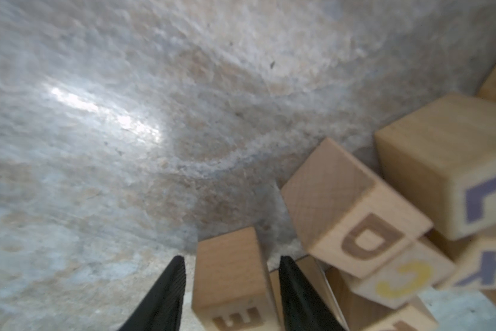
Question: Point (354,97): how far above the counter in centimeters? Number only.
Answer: 0.0

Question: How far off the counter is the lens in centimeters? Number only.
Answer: 7.1

